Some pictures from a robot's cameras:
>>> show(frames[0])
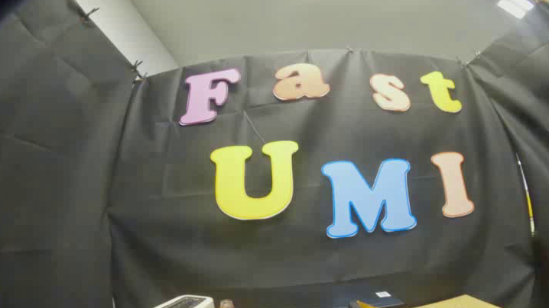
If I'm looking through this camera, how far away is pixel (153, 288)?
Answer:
About 73.7 centimeters.
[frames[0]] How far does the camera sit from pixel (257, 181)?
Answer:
About 89.9 centimeters.
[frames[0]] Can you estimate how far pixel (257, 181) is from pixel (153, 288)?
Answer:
About 65.4 centimeters.
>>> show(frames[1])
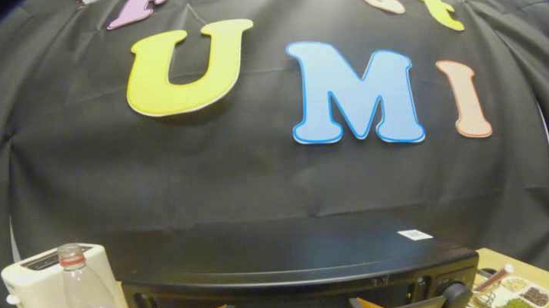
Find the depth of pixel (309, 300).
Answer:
About 15.1 centimeters.
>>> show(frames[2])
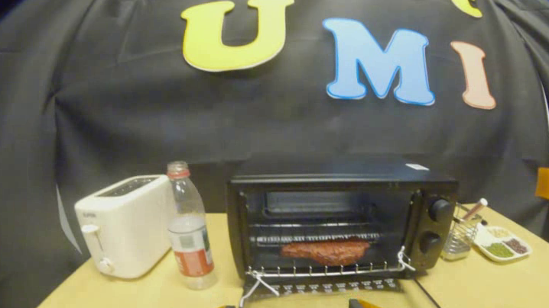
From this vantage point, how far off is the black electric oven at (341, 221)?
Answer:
About 47.6 centimeters.
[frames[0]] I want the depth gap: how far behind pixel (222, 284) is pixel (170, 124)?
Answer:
About 33.6 centimeters.
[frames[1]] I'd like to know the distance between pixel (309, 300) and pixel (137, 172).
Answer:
About 48.9 centimeters.
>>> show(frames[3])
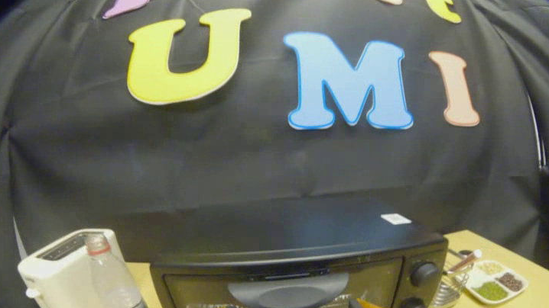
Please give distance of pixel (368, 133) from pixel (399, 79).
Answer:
About 22.3 centimeters.
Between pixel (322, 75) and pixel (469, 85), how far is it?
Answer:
About 57.4 centimeters.
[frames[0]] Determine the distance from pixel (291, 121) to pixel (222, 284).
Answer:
About 77.5 centimeters.
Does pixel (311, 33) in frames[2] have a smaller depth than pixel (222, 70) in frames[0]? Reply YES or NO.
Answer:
YES.
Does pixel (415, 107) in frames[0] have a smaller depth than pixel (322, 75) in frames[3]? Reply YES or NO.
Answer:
NO.
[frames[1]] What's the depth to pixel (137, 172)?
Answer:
About 49.3 centimeters.
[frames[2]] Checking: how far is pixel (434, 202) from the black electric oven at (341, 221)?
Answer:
About 22.3 centimeters.
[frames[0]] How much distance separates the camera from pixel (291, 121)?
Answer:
About 101.4 centimeters.
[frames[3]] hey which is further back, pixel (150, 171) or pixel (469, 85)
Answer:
Pixel (469, 85).
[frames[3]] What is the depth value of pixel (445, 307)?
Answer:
About 24.8 centimeters.
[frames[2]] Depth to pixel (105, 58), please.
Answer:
About 60.1 centimeters.
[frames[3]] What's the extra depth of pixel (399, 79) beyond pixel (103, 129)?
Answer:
About 9.4 centimeters.
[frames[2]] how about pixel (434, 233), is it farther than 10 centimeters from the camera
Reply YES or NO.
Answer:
YES.
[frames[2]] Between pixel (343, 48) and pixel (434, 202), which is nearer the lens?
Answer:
Pixel (434, 202).
